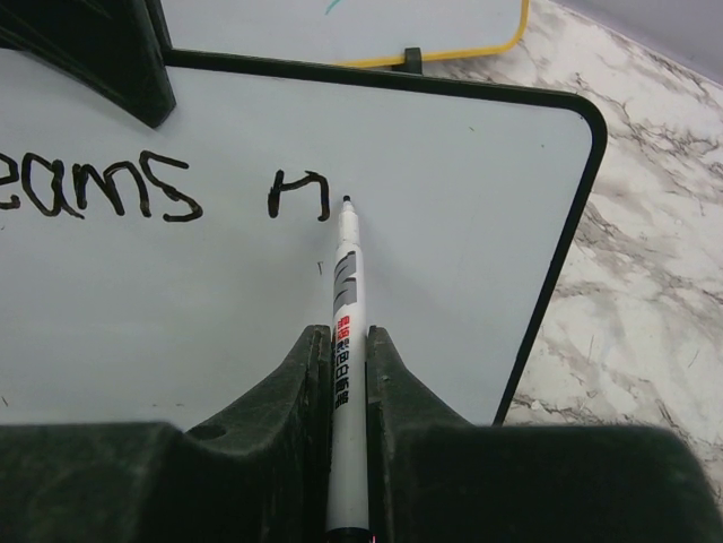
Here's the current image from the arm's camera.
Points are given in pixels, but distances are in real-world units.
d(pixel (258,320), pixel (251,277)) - 0.024 m
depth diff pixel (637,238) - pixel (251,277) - 0.177 m
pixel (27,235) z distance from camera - 0.208 m
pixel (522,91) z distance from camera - 0.185 m
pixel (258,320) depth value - 0.235 m
